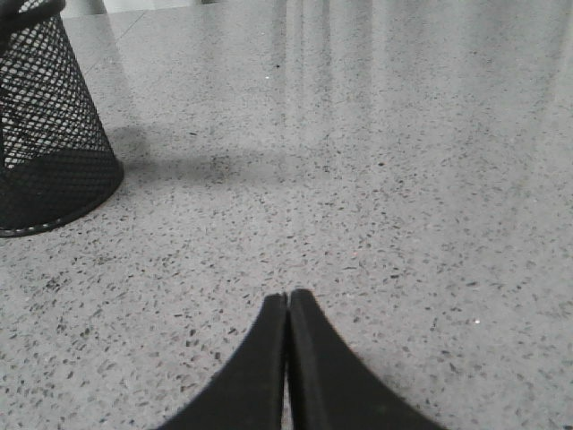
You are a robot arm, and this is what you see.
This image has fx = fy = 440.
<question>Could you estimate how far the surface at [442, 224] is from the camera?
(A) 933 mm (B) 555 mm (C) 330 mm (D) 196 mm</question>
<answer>(D)</answer>
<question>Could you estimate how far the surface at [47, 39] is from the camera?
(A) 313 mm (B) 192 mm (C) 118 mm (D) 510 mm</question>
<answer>(B)</answer>
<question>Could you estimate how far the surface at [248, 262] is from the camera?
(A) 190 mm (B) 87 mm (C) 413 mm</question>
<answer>(A)</answer>
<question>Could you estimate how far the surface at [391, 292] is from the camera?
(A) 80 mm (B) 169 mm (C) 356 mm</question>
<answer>(B)</answer>
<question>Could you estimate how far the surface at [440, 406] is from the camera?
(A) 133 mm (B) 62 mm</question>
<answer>(A)</answer>
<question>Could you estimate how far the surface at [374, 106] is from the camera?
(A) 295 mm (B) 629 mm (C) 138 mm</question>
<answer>(A)</answer>
